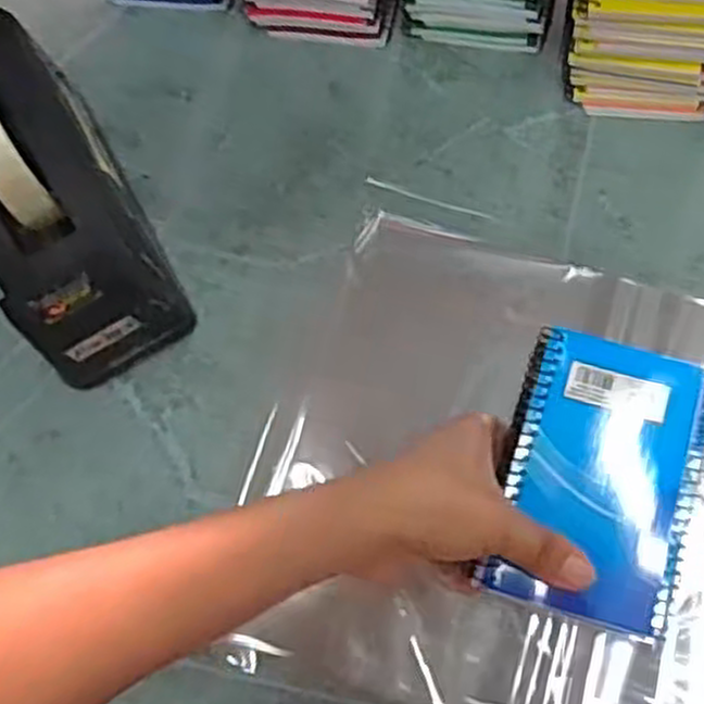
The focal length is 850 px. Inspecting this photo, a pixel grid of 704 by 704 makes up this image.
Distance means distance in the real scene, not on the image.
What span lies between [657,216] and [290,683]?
334 mm

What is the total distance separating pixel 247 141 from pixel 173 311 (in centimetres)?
13.5

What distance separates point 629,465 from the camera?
0.397m

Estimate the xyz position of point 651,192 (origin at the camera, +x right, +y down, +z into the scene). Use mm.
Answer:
(186, -99, 500)

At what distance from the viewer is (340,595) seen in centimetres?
47.7

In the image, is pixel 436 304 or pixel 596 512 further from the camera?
pixel 436 304

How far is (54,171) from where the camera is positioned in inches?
19.80

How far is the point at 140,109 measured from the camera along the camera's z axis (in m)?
0.608

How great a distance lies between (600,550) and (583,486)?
0.030 meters

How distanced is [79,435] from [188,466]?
74mm

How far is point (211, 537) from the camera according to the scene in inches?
13.52

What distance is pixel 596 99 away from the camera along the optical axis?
52.4cm

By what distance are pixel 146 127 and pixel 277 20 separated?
11.6 centimetres

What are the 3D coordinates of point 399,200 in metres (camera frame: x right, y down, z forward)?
(0.032, -0.098, 0.543)

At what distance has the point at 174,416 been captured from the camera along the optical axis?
1.740 ft

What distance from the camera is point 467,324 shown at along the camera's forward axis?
0.504 metres

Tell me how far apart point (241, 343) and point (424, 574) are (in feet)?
0.573

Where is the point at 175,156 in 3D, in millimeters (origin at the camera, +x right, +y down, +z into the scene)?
(-112, -131, 590)

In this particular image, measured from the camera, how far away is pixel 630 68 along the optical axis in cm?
49.5

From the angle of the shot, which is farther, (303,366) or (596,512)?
(303,366)
